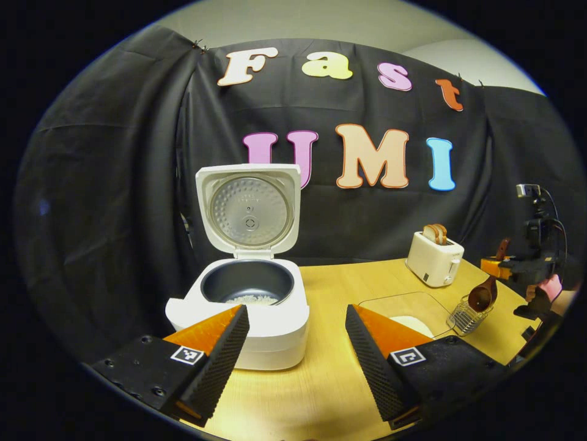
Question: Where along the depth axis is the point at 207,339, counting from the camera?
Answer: 8.3 cm

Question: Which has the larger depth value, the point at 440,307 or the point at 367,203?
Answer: the point at 367,203

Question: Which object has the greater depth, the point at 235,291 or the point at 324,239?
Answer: the point at 324,239

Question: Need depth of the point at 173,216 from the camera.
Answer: 66.6 cm

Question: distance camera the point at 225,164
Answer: 73.6 cm

